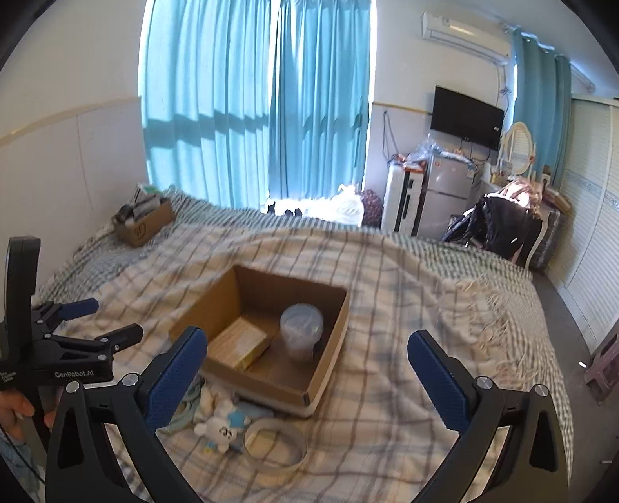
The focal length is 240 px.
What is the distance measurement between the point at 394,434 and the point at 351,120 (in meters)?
2.394

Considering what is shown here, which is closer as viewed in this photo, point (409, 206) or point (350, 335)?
point (350, 335)

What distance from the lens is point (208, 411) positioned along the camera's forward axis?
25.9 cm

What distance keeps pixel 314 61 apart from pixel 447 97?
1.267m

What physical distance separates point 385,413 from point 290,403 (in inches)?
5.27

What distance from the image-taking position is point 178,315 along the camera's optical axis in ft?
1.409

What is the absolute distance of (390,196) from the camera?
6.081ft

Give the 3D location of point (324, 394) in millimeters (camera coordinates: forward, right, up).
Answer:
(321, 23, -216)

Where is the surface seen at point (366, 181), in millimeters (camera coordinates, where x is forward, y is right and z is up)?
(2244, 555, 684)

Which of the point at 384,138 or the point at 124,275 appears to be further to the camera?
the point at 384,138

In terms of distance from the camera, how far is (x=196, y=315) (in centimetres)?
34.6

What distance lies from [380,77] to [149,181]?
2.007m

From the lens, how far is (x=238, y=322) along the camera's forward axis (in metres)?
0.405

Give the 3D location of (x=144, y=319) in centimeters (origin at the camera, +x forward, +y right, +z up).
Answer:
(40.6, -34.4, -13.9)

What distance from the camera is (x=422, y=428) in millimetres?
212

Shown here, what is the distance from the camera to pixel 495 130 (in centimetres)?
152.8

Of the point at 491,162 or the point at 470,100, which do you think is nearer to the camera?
the point at 470,100

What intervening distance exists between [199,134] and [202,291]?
1.129 m

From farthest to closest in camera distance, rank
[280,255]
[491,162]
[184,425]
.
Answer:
[491,162] > [280,255] > [184,425]

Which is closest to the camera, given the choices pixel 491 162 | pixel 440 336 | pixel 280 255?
pixel 440 336

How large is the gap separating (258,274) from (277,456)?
29.9 cm

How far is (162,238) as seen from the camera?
691 millimetres

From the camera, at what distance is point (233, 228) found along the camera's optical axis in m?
0.724
